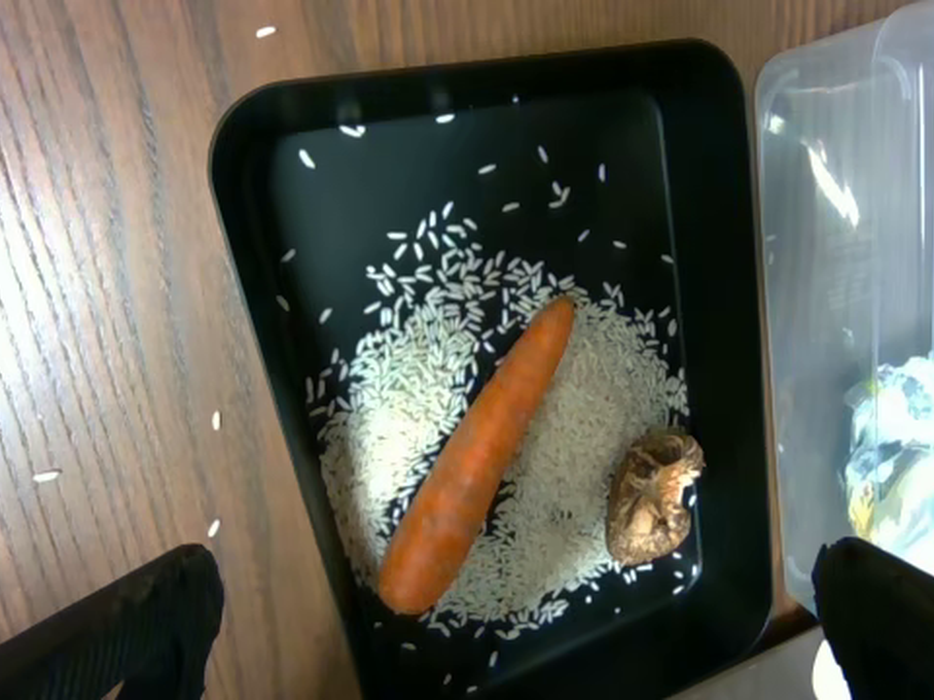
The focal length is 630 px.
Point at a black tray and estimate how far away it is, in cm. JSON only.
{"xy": [477, 69], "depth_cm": 19.7}
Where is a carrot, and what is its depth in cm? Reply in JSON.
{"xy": [477, 452], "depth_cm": 23.8}
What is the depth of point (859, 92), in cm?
30.0
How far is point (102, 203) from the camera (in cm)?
19.4
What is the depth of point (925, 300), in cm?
34.4
